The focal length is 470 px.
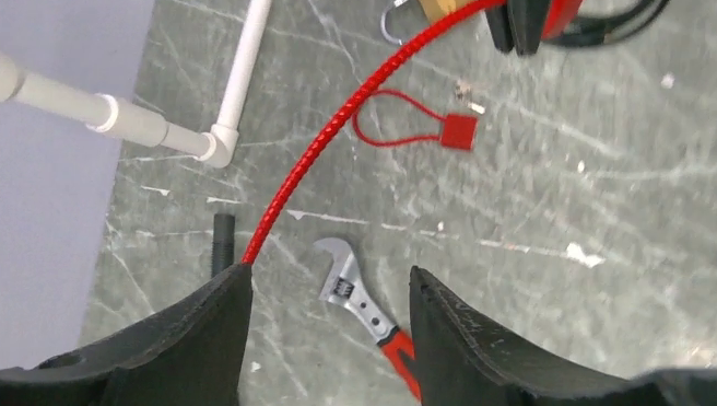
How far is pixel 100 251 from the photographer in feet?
2.057

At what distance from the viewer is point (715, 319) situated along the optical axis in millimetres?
394

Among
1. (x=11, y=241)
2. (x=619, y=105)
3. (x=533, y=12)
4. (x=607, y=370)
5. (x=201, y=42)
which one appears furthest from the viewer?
(x=201, y=42)

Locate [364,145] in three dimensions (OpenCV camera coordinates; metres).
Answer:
(0.006, -0.063, 0.524)

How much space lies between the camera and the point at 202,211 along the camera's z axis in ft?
1.907

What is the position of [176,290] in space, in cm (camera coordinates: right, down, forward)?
(-22.6, 10.8, 57.6)

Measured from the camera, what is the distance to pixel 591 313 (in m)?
0.425

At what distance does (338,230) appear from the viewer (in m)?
0.518

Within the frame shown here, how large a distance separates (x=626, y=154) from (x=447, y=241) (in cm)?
18.2

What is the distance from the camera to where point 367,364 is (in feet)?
1.585

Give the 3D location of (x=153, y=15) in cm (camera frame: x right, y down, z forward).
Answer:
(-28.8, -26.2, 66.1)

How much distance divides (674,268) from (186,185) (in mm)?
533

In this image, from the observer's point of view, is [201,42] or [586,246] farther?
[201,42]

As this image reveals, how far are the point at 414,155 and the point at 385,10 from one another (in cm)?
17.3

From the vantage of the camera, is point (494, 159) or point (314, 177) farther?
point (314, 177)

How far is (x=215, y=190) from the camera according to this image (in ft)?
1.901

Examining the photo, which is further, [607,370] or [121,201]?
[121,201]

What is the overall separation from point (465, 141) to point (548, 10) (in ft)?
0.828

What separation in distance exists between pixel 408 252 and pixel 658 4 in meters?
0.329

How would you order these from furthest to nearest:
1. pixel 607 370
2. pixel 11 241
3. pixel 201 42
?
pixel 201 42, pixel 11 241, pixel 607 370

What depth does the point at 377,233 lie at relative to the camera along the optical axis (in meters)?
0.503

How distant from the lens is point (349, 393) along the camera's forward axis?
48.5 cm

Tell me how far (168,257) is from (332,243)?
0.230 meters
